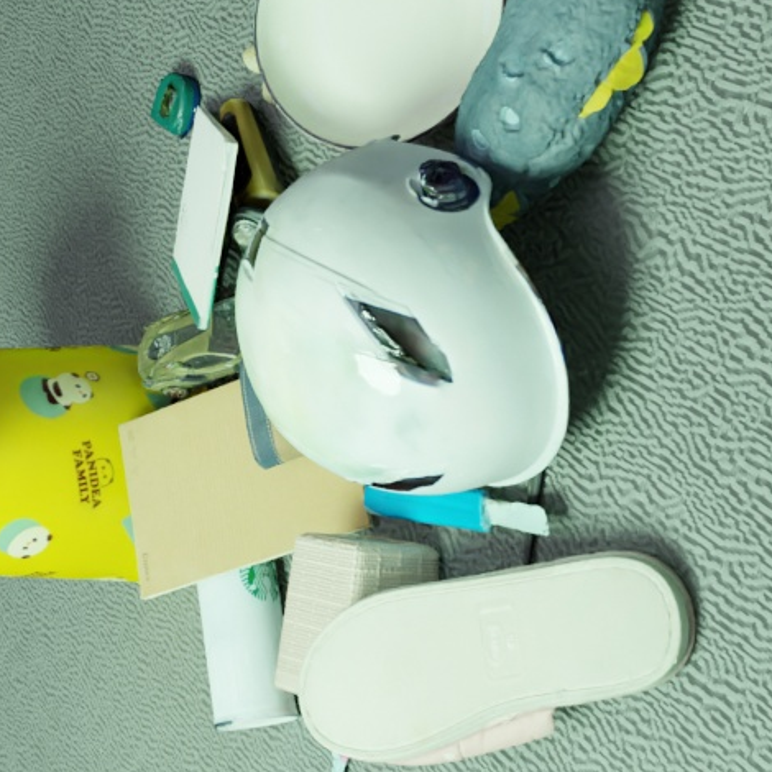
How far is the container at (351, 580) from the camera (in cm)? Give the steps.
Endpoints: (275, 684), (437, 551)
Real size ≈ 14.7 cm
Size in pixels = √((437 − 275)² + (684 − 551)²) = 210 px
Focal length ≈ 1510 px
Distance from the camera = focal length × real size ÷ size in pixels = 1510 × 14.7 ÷ 210 = 105.7 cm
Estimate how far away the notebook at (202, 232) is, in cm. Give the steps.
Endpoints: (224, 128), (196, 326)
Real size ≈ 16.7 cm
Size in pixels = √((224 − 196)² + (326 − 128)²) = 200 px
Distance from the camera = focal length × real size ÷ size in pixels = 1510 × 16.7 ÷ 200 = 126.1 cm
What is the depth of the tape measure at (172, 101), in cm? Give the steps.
Endpoints: (189, 76), (170, 134)
Real size ≈ 5.5 cm
Size in pixels = √((189 − 170)² + (134 − 76)²) = 61 px
Distance from the camera = focal length × real size ÷ size in pixels = 1510 × 5.5 ÷ 61 = 136.1 cm
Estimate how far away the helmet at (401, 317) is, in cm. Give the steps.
Endpoints: (401, 140), (401, 491)
Real size ≈ 22.3 cm
Size in pixels = 491 − 140 = 351 px
Distance from the camera = focal length × real size ÷ size in pixels = 1510 × 22.3 ÷ 351 = 95.9 cm
